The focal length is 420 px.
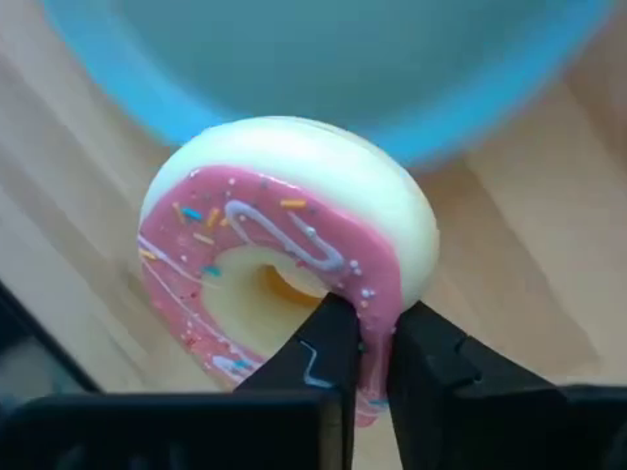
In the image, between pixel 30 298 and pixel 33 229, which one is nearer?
pixel 33 229

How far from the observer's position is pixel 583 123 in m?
0.111

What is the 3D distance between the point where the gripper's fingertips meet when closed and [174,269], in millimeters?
52

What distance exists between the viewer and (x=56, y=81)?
18.4cm

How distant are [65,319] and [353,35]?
0.236 metres

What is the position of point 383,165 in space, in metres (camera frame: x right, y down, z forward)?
(0.014, -0.014, 0.085)

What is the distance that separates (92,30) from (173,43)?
3.6 centimetres

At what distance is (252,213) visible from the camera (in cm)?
8.8

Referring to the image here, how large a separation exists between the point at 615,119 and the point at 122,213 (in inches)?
7.64

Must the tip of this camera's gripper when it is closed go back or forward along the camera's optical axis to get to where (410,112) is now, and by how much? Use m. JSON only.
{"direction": "forward", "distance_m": 0.022}

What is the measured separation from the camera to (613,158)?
112mm

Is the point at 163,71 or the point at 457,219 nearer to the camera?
the point at 457,219

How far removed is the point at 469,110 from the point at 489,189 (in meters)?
0.025

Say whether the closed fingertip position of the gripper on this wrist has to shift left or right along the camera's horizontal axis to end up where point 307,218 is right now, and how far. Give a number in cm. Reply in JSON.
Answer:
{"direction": "left", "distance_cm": 1.7}

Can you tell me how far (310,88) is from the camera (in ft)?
0.467

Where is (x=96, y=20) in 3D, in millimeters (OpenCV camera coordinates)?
(-81, -80, 162)

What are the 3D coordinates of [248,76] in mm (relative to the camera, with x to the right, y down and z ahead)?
(-22, -55, 149)

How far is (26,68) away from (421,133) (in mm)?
171

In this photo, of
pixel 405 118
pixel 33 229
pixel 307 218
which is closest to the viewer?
pixel 307 218

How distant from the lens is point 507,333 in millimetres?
148

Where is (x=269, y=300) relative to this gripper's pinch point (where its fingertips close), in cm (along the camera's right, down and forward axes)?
(-2.8, -0.1, 0.7)

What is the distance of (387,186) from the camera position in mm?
82

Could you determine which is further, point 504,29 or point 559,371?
point 559,371

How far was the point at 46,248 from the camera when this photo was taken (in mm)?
239

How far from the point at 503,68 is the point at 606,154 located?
3.7 centimetres

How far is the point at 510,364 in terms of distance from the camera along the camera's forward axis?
0.064 m

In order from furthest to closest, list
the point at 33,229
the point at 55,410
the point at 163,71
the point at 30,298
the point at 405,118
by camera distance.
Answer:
the point at 30,298
the point at 33,229
the point at 163,71
the point at 405,118
the point at 55,410
